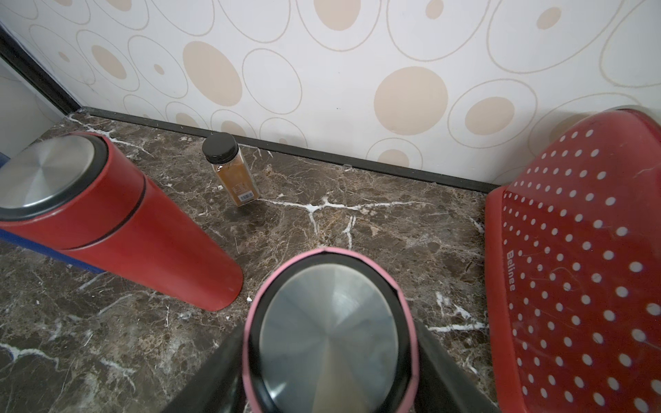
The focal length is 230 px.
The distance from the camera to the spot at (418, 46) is 0.286 meters.
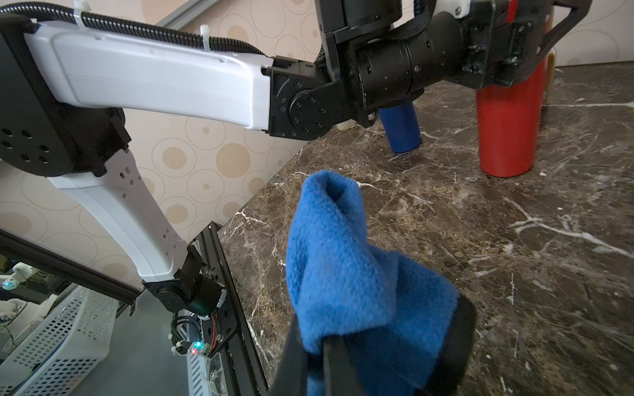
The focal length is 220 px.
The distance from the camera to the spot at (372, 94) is 0.209 meters.
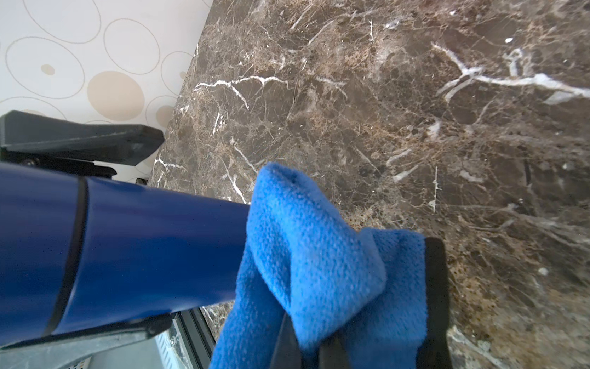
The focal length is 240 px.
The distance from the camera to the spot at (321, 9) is 0.316 meters.
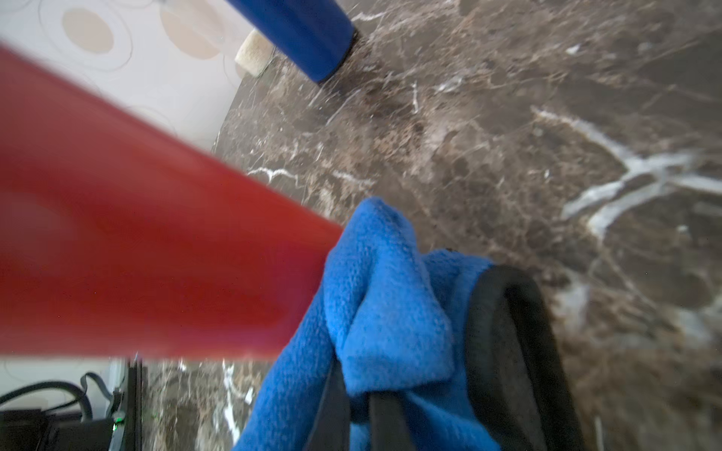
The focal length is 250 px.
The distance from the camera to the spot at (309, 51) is 0.230 meters.
